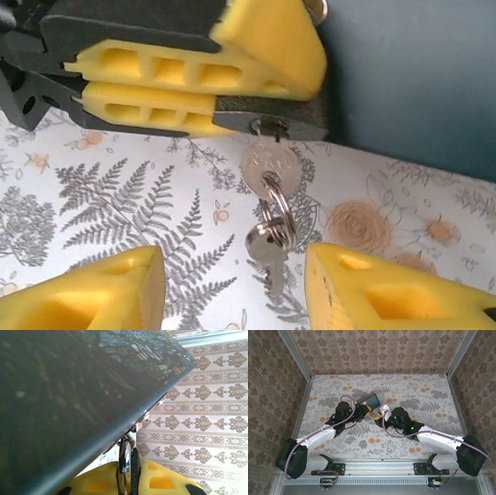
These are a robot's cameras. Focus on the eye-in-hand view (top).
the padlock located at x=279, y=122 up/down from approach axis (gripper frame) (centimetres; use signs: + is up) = +1.7
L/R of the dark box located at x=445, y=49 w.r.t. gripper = right
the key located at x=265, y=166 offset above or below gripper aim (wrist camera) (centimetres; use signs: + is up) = +0.9
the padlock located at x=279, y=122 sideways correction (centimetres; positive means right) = +1.3
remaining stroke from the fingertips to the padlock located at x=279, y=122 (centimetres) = 3.4
